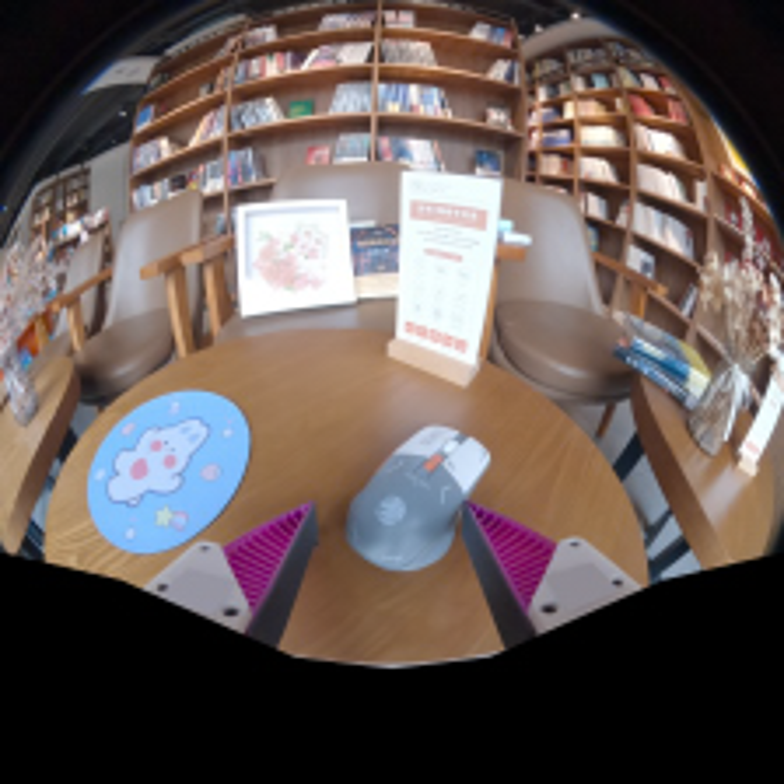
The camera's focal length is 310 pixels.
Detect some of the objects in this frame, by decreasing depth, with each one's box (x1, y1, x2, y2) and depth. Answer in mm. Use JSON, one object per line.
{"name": "dark blue book", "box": [476, 150, 500, 175], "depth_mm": 1398}
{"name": "brown leather chair", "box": [217, 161, 406, 343], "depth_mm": 765}
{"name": "dark blue book", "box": [350, 224, 399, 298], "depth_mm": 761}
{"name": "brown leather chair", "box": [490, 178, 634, 402], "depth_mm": 671}
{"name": "white picture frame", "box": [234, 200, 357, 318], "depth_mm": 669}
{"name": "white menu sign", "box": [396, 172, 500, 364], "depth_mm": 255}
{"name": "blue round mouse pad", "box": [88, 392, 248, 553], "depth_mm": 214}
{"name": "gray computer mouse", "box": [346, 427, 490, 570], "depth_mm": 158}

